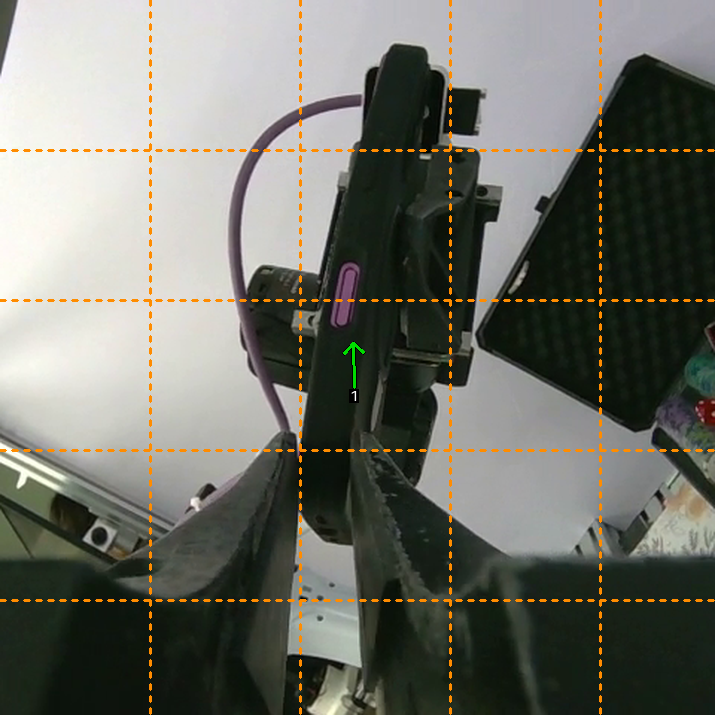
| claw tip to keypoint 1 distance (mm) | 26 |
